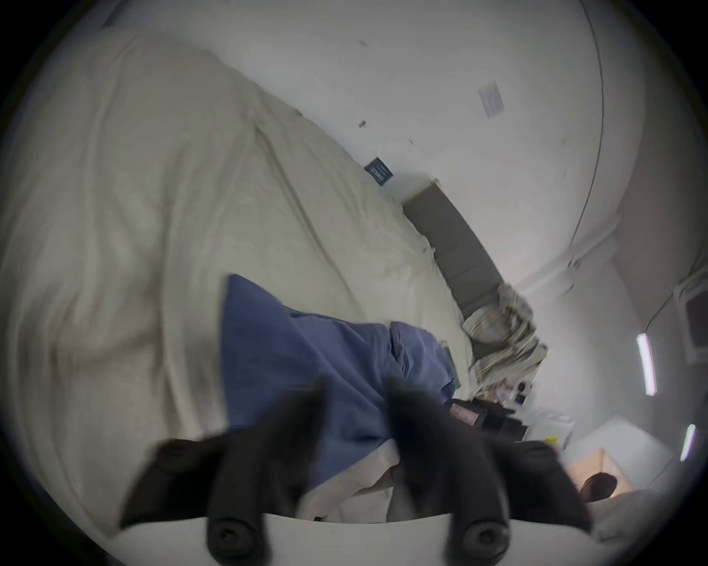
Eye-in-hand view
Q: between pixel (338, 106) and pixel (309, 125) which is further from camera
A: Pixel (338, 106).
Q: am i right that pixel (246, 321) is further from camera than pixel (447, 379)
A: Nope.
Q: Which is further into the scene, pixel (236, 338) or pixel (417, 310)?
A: Pixel (417, 310).
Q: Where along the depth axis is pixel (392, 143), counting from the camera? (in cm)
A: 101.1 centimetres.
